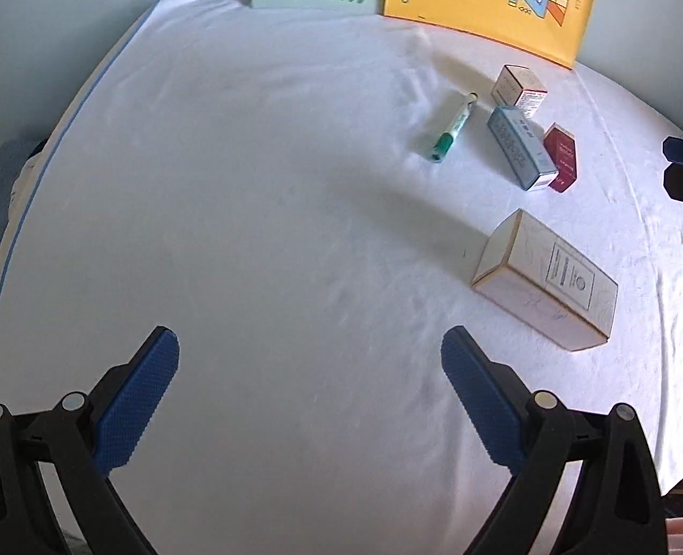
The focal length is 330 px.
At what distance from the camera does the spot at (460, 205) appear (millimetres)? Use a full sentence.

The distance between the lens and the spot at (460, 205) is 245 millimetres.

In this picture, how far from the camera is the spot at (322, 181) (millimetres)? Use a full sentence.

Relative to the camera, the spot at (322, 181) sits at a depth of 245 millimetres.

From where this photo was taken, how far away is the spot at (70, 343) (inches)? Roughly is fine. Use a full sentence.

The range from the camera to the spot at (70, 343) is 7 inches.

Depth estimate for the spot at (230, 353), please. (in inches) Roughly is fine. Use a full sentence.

Seen from the camera, the spot at (230, 353) lies at a depth of 8 inches.

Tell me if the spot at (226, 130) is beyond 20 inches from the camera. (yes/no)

No.

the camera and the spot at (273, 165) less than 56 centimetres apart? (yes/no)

Yes.

